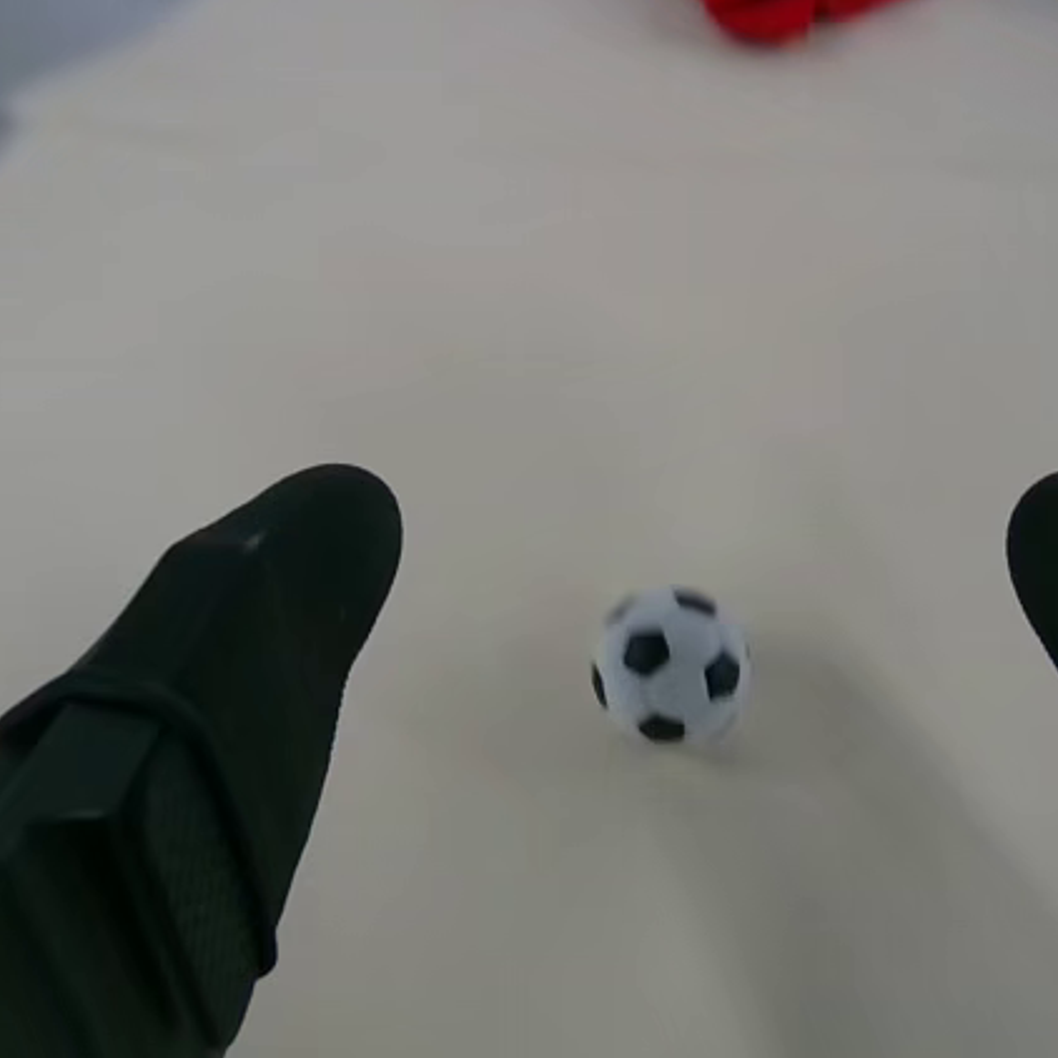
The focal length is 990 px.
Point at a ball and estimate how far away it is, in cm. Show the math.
Pixel: (670, 665)
Opposite edges: (599, 648), (748, 685)
Size in pixels = sqrt((748 - 599)^2 + (685 - 648)^2) = 154 px
Physical size: about 2.3 cm
Depth = focal length * physical size / size in pixels = 990 * 2.3 / 154 = 14.8 cm
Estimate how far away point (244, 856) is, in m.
0.068
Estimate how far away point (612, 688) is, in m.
0.146
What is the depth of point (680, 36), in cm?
45.9
